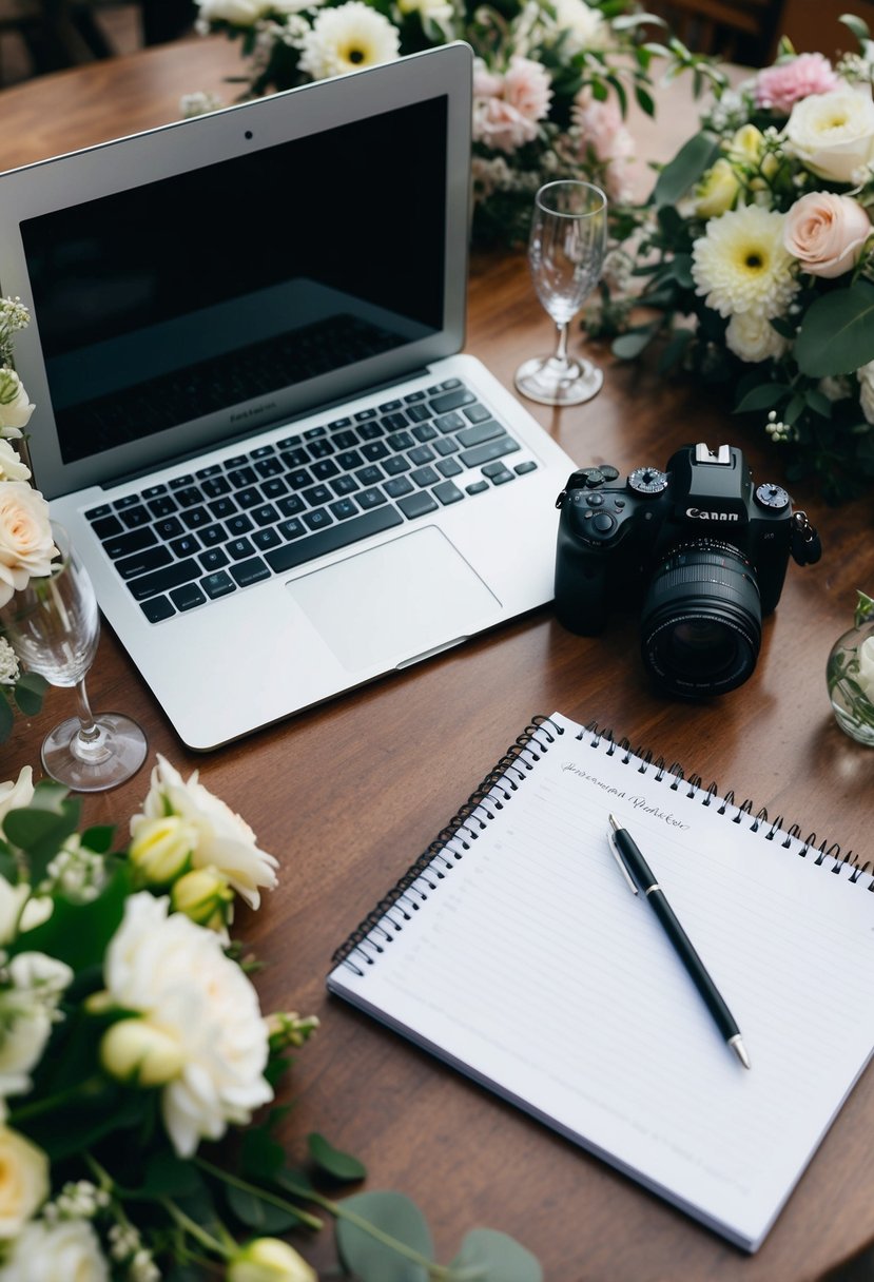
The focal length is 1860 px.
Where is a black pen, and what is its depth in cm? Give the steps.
Position in the image: (676, 933)
Edges: (612, 815), (748, 1067)
Size in pixels = sqrt((748 - 612)**2 + (1067 - 815)**2) = 286 px
Physical size ~ 13.7 cm
Distance from the camera = focal length * physical size / size in pixels = 1860 * 13.7 / 286 = 89.1 cm
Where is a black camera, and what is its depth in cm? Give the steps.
Position in the image: (681, 563)
Edges: (560, 524), (778, 594)
Size in pixels = sqrt((778 - 560)**2 + (594 - 524)**2) = 229 px
Physical size ~ 12.1 cm
Distance from the camera = focal length * physical size / size in pixels = 1860 * 12.1 / 229 = 98.3 cm
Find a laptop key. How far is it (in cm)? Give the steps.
Position in the image: (333, 538)
Edges: (268, 563), (435, 504)
Size in pixels = sqrt((435 - 268)**2 + (563 - 504)**2) = 177 px
Physical size ~ 10.1 cm
Distance from the camera = focal length * physical size / size in pixels = 1860 * 10.1 / 177 = 106.1 cm
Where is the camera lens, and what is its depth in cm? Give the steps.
Position in the image: (701, 619)
Edges: (693, 698), (711, 539)
Size in pixels = sqrt((711 - 693)**2 + (698 - 539)**2) = 160 px
Physical size ~ 8.3 cm
Distance from the camera = focal length * physical size / size in pixels = 1860 * 8.3 / 160 = 96.5 cm
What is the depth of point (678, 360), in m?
1.193
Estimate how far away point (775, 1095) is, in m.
0.851
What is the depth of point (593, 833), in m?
0.933
